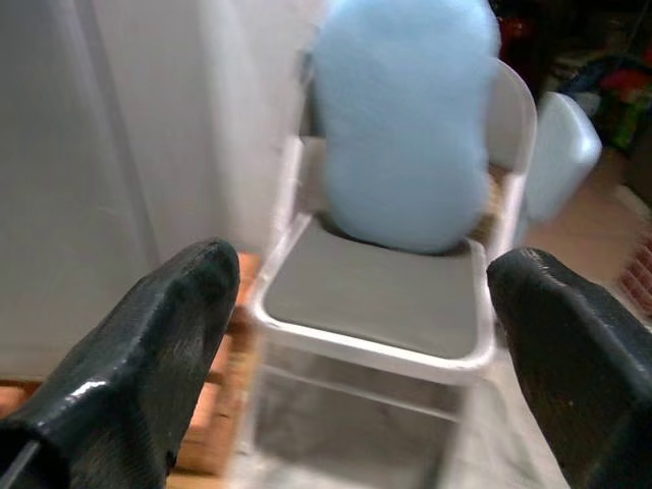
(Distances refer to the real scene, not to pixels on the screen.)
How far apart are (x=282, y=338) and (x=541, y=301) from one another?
1.738ft

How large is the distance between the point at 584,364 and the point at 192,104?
81.0cm

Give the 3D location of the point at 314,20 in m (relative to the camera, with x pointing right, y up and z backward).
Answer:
(-0.020, 0.345, -0.645)

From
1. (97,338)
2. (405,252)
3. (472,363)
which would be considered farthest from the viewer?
(405,252)

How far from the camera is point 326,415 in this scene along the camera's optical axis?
914 millimetres

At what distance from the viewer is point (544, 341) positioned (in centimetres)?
7.8

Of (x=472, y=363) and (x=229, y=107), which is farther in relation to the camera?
(x=229, y=107)

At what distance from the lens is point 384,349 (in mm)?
558

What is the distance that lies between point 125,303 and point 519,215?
77.3 centimetres

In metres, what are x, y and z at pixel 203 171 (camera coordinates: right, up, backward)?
(-0.236, 0.133, -0.789)

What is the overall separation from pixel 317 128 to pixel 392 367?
0.421 m

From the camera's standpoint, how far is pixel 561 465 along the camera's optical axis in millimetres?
74

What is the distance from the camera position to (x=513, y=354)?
0.092 meters

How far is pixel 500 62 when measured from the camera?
0.687 m

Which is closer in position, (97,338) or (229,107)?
(97,338)

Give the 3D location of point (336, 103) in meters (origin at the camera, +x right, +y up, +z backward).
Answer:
(0.016, 0.222, -0.666)

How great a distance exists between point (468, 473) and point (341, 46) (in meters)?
0.811

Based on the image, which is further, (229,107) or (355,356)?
(229,107)

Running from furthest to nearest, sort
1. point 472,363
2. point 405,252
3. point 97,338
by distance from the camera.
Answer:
point 405,252 → point 472,363 → point 97,338

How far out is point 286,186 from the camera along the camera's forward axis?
78.3 cm

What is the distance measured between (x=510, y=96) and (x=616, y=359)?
722mm

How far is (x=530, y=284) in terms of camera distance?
0.274 ft

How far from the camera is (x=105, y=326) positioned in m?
0.064
